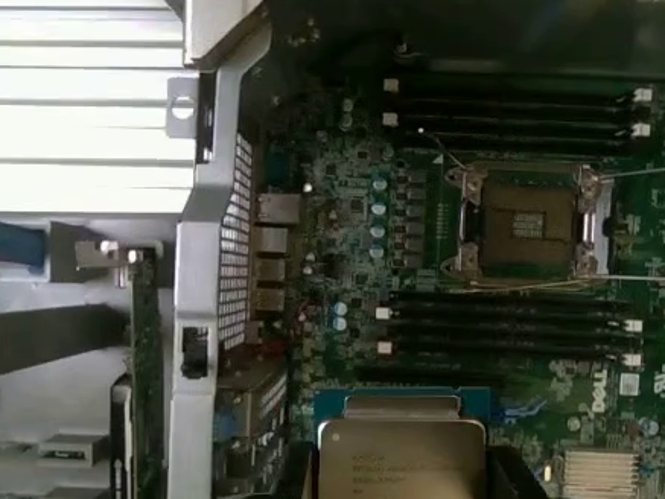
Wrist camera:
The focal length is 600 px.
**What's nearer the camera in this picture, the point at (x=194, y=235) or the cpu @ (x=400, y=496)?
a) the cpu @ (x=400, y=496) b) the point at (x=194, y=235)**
a

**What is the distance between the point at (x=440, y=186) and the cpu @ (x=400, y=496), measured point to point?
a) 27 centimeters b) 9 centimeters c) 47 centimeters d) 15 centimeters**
a

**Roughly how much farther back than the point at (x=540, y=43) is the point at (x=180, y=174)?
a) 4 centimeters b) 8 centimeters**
b

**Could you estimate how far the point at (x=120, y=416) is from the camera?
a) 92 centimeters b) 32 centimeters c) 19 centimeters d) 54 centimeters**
b

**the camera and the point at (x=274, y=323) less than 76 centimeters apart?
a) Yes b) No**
a

